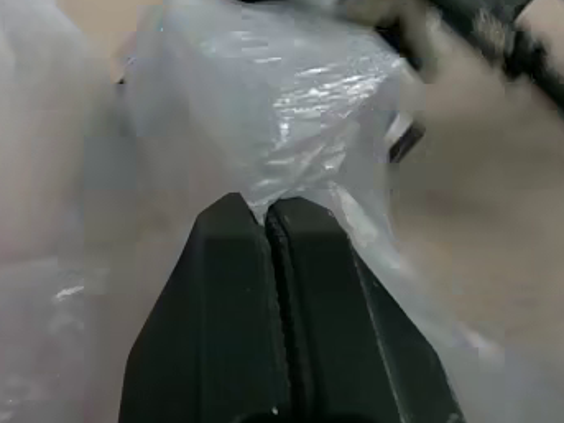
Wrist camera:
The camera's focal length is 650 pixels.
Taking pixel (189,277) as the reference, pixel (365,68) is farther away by 53 millimeters.
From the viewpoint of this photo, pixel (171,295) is 68 millimeters away.
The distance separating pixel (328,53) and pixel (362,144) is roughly 20 millimeters.
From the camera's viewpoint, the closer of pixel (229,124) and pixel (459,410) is pixel (459,410).
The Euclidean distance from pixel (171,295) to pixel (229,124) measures 44 millimeters.
